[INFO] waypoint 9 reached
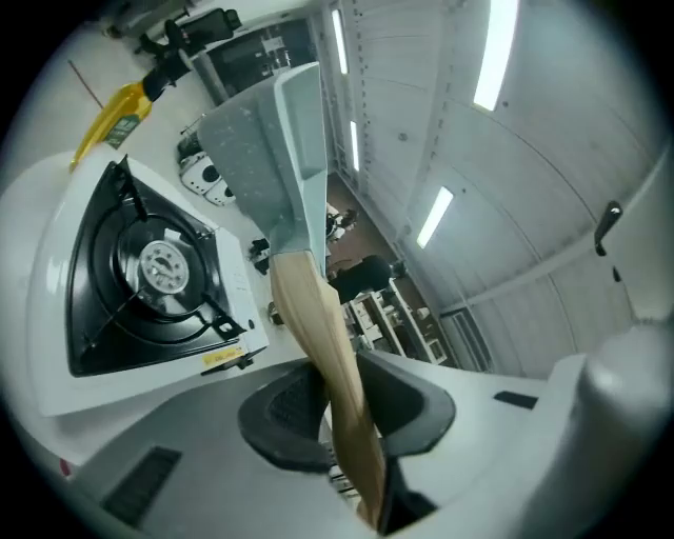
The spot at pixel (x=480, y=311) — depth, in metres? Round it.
Approximately 2.1 m.

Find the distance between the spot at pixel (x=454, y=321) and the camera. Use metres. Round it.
Approximately 2.4 m.

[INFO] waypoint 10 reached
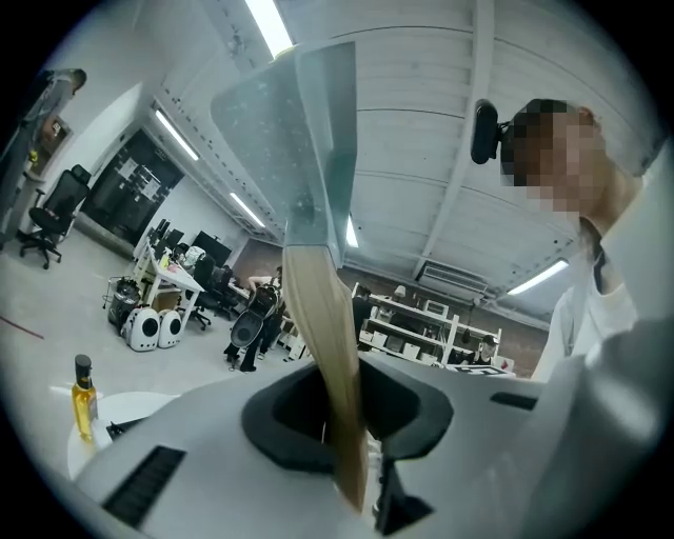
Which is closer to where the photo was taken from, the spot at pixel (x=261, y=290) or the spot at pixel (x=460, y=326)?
The spot at pixel (x=261, y=290).

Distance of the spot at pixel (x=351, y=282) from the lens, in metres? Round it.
Approximately 3.7 m.

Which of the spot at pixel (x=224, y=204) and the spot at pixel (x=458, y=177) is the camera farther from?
The spot at pixel (x=224, y=204).

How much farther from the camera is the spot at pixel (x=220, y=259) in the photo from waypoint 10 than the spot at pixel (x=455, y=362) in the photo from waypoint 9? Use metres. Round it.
1.4 m.

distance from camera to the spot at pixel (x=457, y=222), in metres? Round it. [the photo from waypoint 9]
Approximately 2.0 m.

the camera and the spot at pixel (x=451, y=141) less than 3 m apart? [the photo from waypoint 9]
Yes.

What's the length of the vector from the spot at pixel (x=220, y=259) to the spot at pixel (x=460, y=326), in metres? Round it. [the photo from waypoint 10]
Approximately 6.0 m.

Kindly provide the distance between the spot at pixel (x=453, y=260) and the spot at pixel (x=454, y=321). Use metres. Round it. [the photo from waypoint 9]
Approximately 1.1 m.

